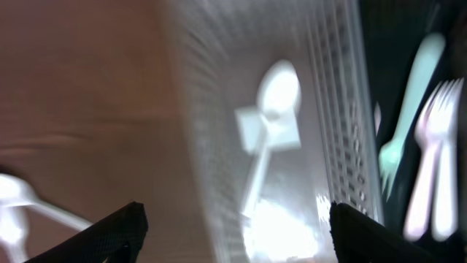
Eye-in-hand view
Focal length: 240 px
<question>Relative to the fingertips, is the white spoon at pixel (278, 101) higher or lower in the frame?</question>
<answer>higher</answer>
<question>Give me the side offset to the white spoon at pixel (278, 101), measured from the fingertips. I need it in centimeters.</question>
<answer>right: 4.6 cm</answer>
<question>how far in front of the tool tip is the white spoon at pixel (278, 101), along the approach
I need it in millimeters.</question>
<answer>around 172 mm</answer>
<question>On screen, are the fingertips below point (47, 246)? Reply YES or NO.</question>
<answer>NO</answer>
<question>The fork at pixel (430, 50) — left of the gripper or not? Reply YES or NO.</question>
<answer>NO</answer>
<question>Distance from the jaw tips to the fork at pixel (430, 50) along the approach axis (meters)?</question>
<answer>around 0.175 m</answer>
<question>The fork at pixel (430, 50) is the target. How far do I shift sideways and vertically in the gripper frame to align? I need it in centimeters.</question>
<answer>right: 19.5 cm, up: 4.3 cm</answer>
